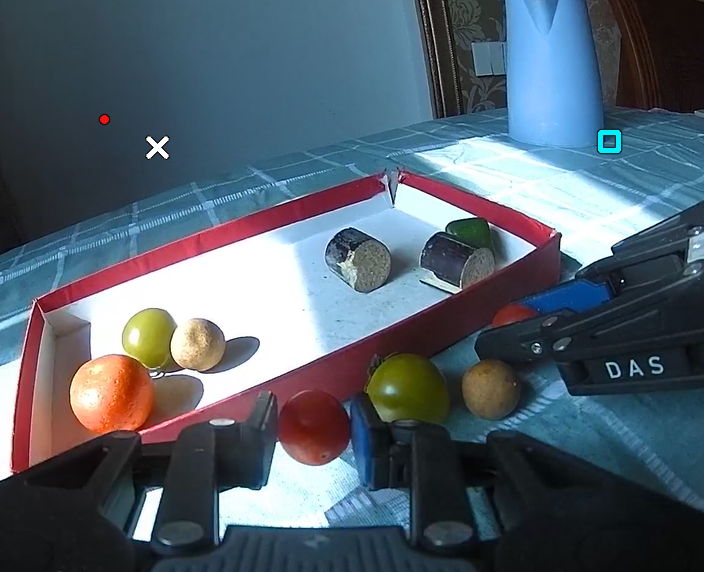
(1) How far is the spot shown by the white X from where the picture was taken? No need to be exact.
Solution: approximately 43in
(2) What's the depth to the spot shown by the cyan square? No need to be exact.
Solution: approximately 22in
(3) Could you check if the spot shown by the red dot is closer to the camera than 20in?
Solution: no
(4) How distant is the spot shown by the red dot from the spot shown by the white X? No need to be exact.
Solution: approximately 7in
